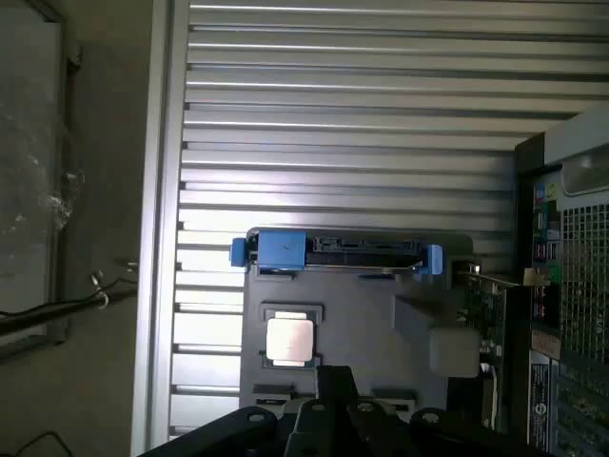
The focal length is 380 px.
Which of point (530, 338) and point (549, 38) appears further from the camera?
point (549, 38)

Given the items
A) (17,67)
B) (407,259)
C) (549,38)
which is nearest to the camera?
(407,259)

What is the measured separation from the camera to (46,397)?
3.879 feet

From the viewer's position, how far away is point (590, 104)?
36.1 centimetres

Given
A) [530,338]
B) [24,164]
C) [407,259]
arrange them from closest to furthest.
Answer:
[407,259]
[530,338]
[24,164]

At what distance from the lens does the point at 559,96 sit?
361 mm

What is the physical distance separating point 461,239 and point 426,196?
52 mm

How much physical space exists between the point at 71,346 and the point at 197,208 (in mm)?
1110

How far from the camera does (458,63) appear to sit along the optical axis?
0.365 meters

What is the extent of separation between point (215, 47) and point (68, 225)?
1.084m

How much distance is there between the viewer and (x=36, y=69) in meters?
1.148

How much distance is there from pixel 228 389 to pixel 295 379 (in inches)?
2.62

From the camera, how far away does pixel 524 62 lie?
14.30 inches

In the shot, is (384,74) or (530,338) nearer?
(530,338)

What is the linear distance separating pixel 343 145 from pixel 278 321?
0.584ft

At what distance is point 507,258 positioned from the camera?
356 millimetres

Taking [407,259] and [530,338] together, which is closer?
[407,259]

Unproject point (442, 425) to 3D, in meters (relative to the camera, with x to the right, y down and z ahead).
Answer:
(0.037, 0.051, 0.099)

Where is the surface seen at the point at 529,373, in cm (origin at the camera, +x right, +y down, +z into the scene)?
(20.5, 12.8, 33.6)

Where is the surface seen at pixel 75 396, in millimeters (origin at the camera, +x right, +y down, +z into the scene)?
(-726, 521, 1178)

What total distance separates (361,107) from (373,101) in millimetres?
13

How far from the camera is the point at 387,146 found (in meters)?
0.363

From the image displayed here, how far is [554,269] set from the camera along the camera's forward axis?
0.307 metres
